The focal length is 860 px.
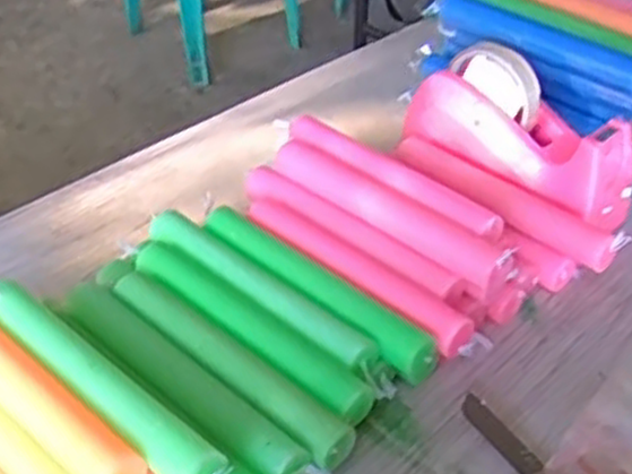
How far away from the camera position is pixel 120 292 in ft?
1.852

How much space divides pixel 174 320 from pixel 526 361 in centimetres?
23.7

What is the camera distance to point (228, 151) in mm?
777

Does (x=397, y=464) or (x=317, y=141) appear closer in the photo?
(x=397, y=464)

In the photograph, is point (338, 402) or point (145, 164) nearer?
point (338, 402)

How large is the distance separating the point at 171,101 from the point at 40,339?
6.125 ft

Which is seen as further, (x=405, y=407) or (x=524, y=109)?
(x=524, y=109)

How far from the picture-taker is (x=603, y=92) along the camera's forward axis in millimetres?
694

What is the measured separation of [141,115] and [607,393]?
188.5 cm

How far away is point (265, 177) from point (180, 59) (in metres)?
1.714

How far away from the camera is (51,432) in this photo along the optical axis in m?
0.445

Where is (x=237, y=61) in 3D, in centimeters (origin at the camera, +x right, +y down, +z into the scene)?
(-19.3, -43.8, 227.9)

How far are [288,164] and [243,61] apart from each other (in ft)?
5.542

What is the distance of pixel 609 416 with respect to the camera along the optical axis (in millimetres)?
517

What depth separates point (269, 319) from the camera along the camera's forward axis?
0.542 m

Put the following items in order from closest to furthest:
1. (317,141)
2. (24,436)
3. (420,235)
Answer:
(24,436) → (420,235) → (317,141)

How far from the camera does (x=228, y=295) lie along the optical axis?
1.839 feet

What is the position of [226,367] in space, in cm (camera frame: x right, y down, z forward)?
(-5.2, 7.7, 50.6)

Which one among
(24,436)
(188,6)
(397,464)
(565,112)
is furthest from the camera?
(188,6)

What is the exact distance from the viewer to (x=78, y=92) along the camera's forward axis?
224.1cm

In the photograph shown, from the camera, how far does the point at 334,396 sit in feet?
1.605

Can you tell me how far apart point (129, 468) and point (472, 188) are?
36.1 centimetres

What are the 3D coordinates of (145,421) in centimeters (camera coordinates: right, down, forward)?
(-8.7, 9.5, 44.1)
